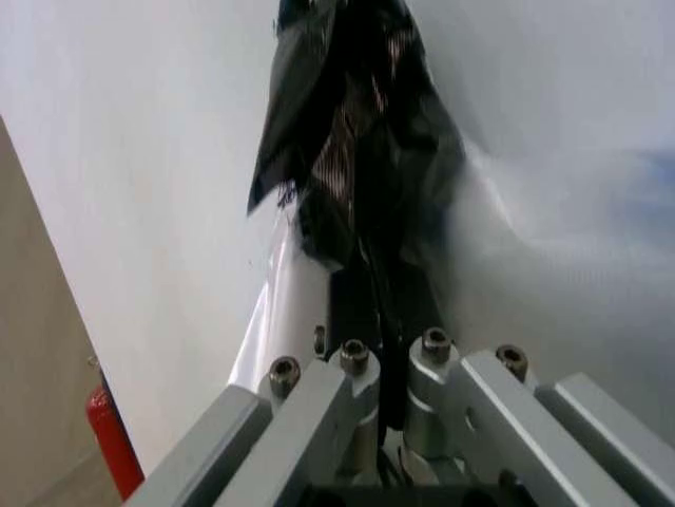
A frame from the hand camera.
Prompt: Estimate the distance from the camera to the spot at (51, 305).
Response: 170.2cm.

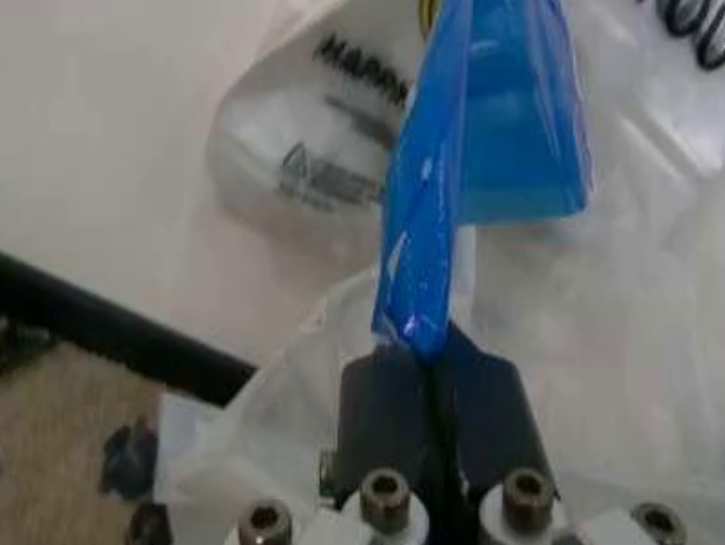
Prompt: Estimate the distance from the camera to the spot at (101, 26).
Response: 41.1cm.

